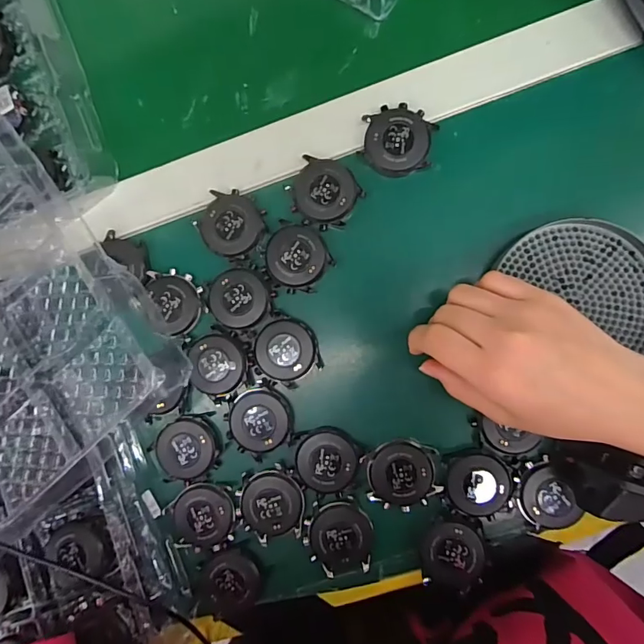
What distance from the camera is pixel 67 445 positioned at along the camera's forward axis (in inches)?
11.10

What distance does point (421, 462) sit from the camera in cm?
31.3

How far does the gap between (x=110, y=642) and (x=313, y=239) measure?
11.87 inches

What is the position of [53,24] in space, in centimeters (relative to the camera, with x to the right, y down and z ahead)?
(-20.1, -22.3, 34.2)

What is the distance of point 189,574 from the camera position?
32.8 cm

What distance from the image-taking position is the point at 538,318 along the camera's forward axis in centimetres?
24.7

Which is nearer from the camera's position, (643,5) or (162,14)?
(643,5)

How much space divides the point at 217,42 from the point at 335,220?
165 mm

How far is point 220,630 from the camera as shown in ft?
1.117

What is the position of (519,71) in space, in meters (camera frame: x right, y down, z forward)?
(0.136, -0.173, 0.314)

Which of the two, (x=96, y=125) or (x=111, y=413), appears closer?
(x=111, y=413)

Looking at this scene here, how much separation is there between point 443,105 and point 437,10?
0.076 m

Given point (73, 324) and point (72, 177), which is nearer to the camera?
point (73, 324)

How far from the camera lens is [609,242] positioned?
30.6 cm

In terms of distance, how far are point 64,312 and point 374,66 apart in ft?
0.906

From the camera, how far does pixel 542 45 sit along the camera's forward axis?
31.5cm

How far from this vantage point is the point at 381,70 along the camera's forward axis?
33.5 centimetres

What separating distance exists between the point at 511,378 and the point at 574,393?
0.034 metres

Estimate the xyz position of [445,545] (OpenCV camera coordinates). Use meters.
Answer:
(0.083, 0.151, 0.308)

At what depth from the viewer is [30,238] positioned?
0.999ft

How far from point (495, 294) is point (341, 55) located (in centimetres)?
21.2
